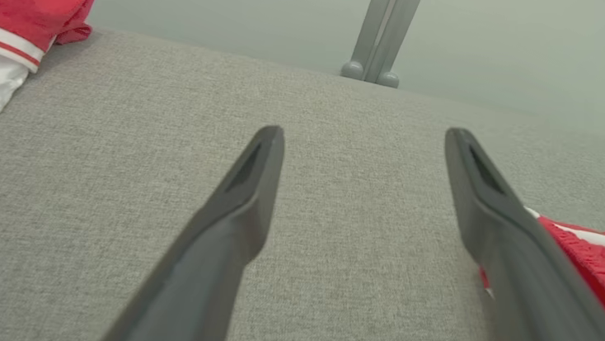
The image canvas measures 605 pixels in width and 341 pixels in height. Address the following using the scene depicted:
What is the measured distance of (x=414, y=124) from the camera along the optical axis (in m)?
0.361

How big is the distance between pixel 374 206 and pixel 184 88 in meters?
0.173

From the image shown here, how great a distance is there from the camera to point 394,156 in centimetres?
31.1

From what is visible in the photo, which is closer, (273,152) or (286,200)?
(273,152)

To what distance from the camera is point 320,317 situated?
20.8cm

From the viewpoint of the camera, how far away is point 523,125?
0.422m

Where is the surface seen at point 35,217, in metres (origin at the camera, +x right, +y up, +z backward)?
(-0.130, -0.022, -0.216)

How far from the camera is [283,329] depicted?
201 millimetres

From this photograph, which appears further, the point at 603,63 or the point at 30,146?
the point at 603,63

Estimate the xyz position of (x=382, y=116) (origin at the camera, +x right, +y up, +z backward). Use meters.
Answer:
(0.074, 0.050, -0.360)

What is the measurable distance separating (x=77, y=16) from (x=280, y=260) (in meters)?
0.251

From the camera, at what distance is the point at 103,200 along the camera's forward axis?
0.757ft

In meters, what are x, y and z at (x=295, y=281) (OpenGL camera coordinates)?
(-0.003, -0.057, -0.219)

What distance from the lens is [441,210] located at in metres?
0.277

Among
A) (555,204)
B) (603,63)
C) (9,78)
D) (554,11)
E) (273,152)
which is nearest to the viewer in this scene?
(273,152)

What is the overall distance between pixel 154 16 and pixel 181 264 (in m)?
0.678

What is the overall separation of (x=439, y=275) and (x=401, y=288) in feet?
0.091

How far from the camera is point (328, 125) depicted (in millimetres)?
324

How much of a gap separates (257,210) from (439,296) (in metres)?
0.179

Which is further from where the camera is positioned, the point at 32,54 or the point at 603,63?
the point at 603,63

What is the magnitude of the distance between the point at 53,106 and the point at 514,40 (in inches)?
27.40

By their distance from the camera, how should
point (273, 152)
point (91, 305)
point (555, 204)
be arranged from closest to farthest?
point (273, 152), point (91, 305), point (555, 204)

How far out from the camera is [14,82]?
27.1 cm
